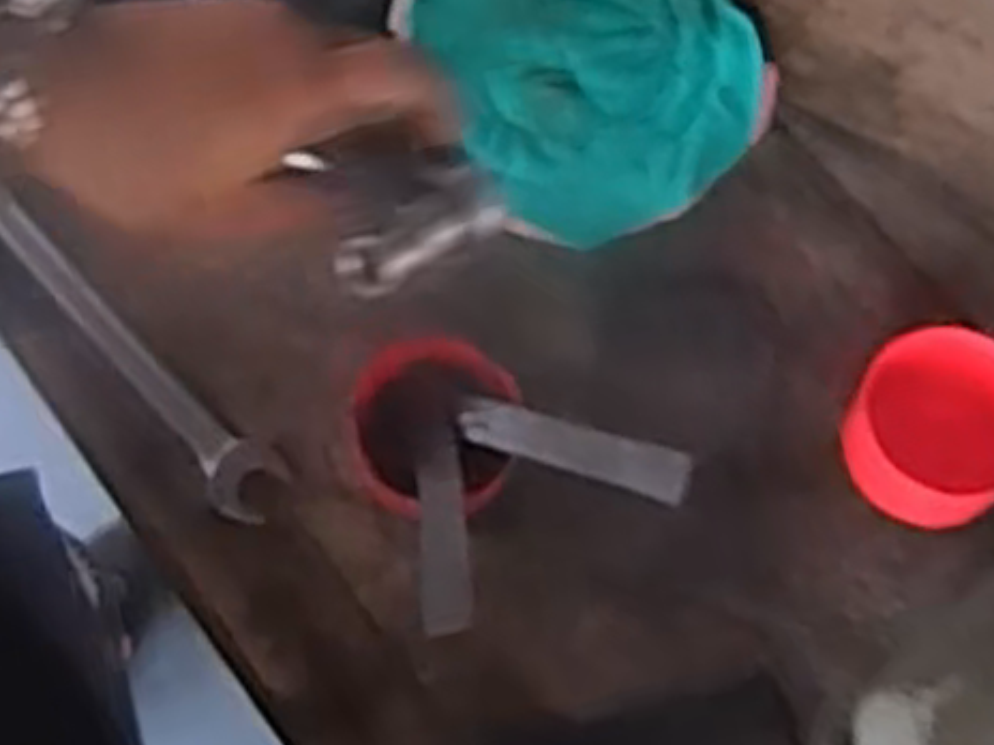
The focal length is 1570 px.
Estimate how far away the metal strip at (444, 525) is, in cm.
55.8
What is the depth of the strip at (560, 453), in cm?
58.3
